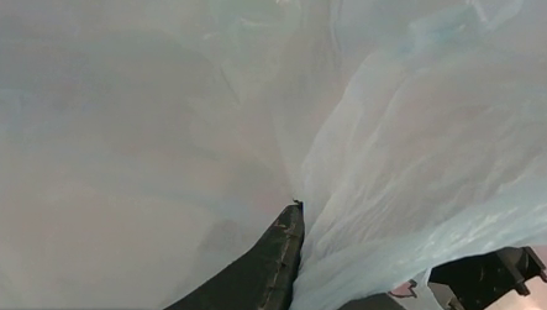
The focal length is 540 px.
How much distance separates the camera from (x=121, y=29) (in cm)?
25.7

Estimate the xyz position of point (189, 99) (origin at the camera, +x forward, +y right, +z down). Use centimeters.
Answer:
(26.1, -3.9, -2.7)

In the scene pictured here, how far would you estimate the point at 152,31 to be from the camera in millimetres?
260

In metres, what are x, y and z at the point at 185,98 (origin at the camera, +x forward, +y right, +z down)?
(0.261, -0.041, -0.027)

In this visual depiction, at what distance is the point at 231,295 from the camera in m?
0.086

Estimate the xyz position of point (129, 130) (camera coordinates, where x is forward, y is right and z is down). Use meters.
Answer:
(0.260, -0.067, -0.012)

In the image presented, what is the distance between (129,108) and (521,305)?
0.390 metres

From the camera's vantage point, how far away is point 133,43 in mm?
259

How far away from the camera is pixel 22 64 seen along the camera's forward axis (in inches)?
9.88

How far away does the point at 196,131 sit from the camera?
0.259 m

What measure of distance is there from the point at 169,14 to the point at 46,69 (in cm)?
6.1

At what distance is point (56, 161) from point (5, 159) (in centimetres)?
2.2

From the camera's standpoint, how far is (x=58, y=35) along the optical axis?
9.92 inches

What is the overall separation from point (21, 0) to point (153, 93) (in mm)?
67

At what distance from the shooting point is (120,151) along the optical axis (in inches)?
10.19

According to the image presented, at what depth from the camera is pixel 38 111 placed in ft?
0.838
